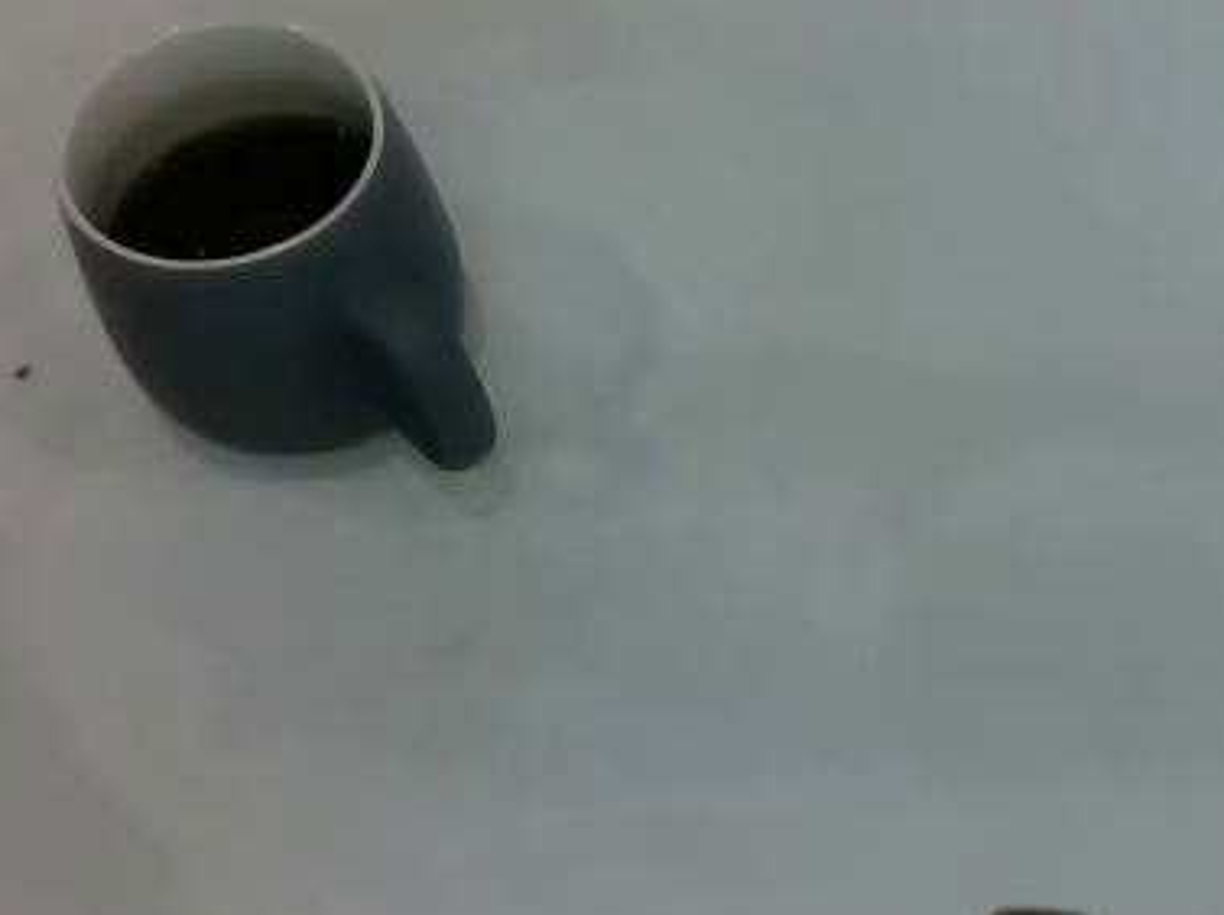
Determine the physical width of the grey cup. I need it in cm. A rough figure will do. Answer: 9 centimeters
